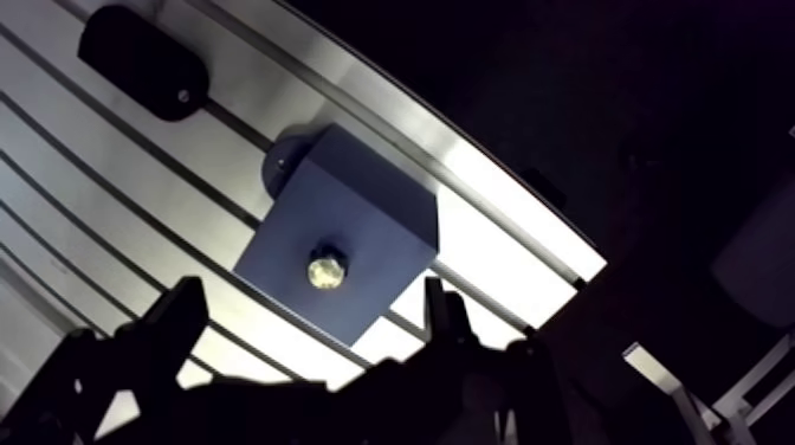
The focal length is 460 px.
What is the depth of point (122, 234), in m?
0.30
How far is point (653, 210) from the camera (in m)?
1.22
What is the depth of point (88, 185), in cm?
28.3
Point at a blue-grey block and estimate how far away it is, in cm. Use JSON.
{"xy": [351, 206], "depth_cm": 19.9}
